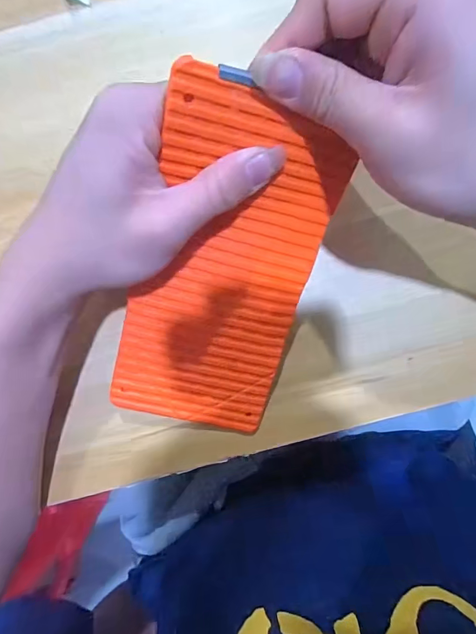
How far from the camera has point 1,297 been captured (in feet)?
0.577

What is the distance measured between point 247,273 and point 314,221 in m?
0.047

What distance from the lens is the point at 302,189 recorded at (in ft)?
0.640

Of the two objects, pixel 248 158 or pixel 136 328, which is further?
pixel 136 328

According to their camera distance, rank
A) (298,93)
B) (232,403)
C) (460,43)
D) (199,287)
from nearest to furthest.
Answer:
(460,43)
(298,93)
(199,287)
(232,403)

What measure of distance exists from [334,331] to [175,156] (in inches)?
5.86

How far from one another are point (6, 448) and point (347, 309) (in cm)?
21.8

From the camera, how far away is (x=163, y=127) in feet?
0.517

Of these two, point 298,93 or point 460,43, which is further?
point 298,93

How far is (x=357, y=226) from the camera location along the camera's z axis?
0.790 feet

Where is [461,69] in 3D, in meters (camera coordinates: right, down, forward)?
(0.074, -0.082, 0.124)

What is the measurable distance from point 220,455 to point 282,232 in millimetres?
154

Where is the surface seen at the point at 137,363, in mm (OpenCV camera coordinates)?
(-62, 29, 229)

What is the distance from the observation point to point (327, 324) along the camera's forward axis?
0.821 feet

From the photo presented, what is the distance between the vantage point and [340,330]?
251 millimetres

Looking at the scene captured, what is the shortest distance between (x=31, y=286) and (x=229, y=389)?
12.8 centimetres

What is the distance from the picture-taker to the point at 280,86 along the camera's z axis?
0.493 feet

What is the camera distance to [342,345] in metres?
0.251

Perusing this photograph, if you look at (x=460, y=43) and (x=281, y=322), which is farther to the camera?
(x=281, y=322)

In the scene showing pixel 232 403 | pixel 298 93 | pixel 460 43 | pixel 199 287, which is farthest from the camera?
pixel 232 403

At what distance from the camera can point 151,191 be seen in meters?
0.161

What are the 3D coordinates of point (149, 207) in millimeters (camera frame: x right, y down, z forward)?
(-38, -47, 162)

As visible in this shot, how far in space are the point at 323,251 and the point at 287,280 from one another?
4.2cm
